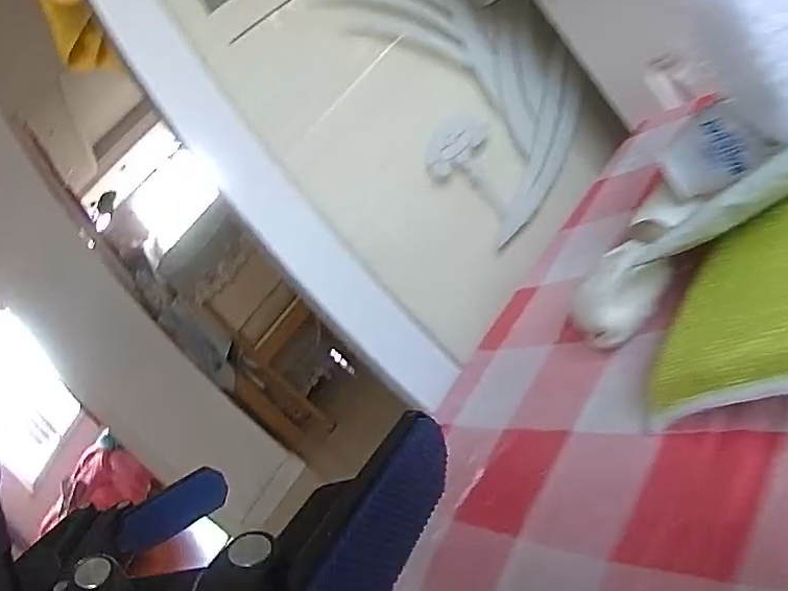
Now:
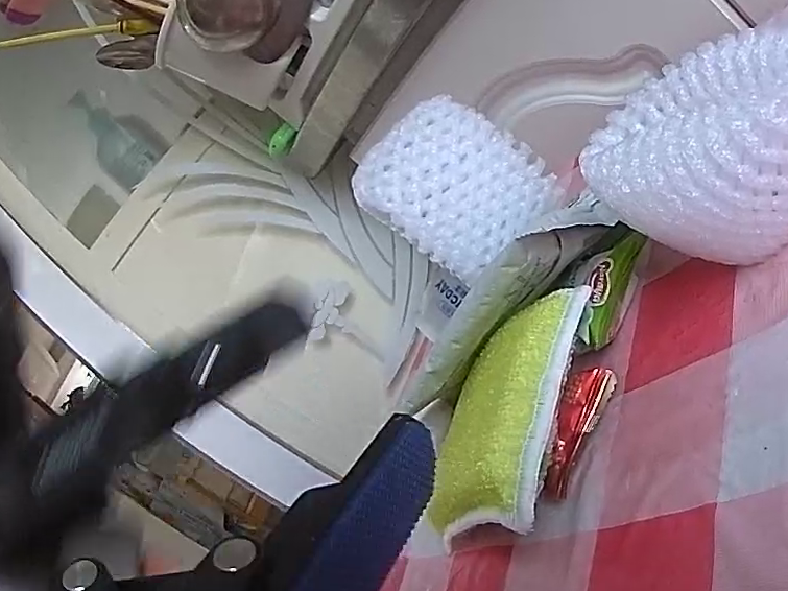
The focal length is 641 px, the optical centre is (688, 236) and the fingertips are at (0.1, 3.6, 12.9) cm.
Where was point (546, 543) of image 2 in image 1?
out of view
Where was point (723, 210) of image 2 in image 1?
out of view
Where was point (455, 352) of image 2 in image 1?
[775, 192]
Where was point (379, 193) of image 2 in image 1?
out of view
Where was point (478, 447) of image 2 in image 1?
out of view
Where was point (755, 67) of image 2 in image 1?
out of view
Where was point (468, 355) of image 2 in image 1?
[774, 201]
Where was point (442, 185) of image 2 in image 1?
out of view
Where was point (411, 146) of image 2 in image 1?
out of view
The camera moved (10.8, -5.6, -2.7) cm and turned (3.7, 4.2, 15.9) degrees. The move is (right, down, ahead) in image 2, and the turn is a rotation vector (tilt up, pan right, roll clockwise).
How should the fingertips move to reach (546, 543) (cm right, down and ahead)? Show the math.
Same point in image 1: out of view, so can't triangulate
Depth by eye ≈ 22.0 cm
Right of the camera ≈ -5.4 cm
Down from the camera ≈ 11.7 cm
From the fingertips = (right, down, depth) − fingertips = (-5.4, 11.7, 22.0) − (0.1, 3.6, 12.9) = (-5.5, 8.1, 9.1) cm
Between the fingers? no
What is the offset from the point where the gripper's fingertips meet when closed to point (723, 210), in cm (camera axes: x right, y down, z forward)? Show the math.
Same point in image 1: out of view, so can't triangulate
Depth by eye ≈ 19.7 cm
Right of the camera = (x − centre x) × depth / focal length = (723 − 688) × 19.7 / 641 = 1.1 cm
Down from the camera = (y − centre y) × depth / focal length = (210 − 236) × 19.7 / 641 = -0.8 cm
From the fingertips = (right, down, depth) − fingertips = (1.1, -0.8, 19.7) − (0.1, 3.6, 12.9) = (1.0, -4.4, 6.8) cm
Between the fingers? no
